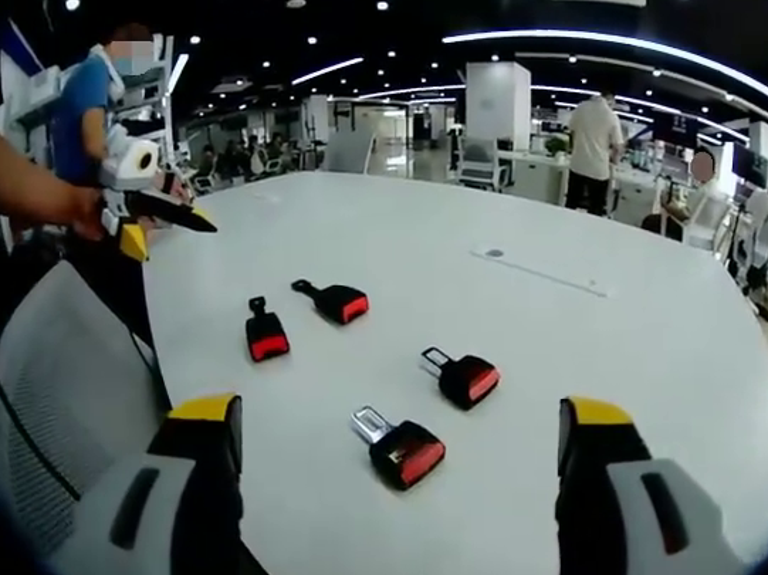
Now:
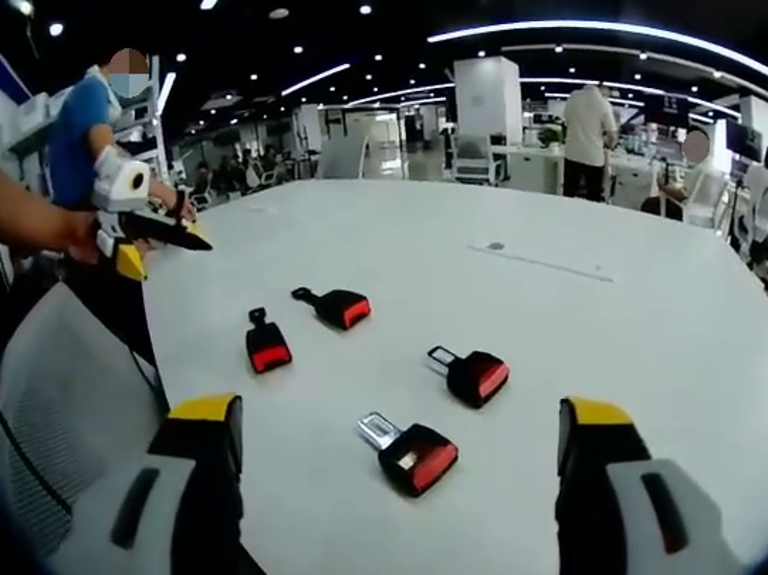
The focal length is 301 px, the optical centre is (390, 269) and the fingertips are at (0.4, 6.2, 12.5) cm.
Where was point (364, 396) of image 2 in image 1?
[358, 391]
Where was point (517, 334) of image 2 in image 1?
[512, 340]
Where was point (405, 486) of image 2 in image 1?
[393, 479]
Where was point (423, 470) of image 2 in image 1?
[411, 465]
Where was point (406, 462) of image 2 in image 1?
[395, 456]
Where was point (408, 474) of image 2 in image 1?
[397, 468]
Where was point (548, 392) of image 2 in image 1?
[538, 398]
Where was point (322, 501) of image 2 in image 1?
[314, 491]
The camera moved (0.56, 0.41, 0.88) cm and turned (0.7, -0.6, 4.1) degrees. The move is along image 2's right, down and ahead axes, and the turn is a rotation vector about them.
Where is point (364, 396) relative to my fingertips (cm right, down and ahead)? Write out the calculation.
Match in image 1: (358, 391)
Lens distortion: small
With the camera's turn undone = (358, 391) rotated by (-0.7, 0.6, -4.1) degrees = (370, 397)
Shift in x = 370 - 364 = 6 px, too small to triangulate
Depth: about 28.1 cm
Right of the camera: about -2.6 cm
Down from the camera: about 12.7 cm
From the fingertips = (right, down, depth) - fingertips = (-2.6, 12.7, 28.1) - (0.4, 6.2, 12.5) = (-3.0, 6.5, 15.6) cm
Between the fingers? no
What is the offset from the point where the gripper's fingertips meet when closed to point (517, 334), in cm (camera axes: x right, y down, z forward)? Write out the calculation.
Match in image 1: (512, 340)
Lens distortion: small
With the camera's turn undone = (512, 340) rotated by (-0.7, 0.6, -4.1) degrees = (521, 335)
Shift in x = 521 - 517 = 4 px, too small to triangulate
Depth: about 33.9 cm
Right of the camera: about 15.6 cm
Down from the camera: about 7.9 cm
From the fingertips = (right, down, depth) - fingertips = (15.6, 7.9, 33.9) - (0.4, 6.2, 12.5) = (15.2, 1.7, 21.4) cm
Between the fingers? no
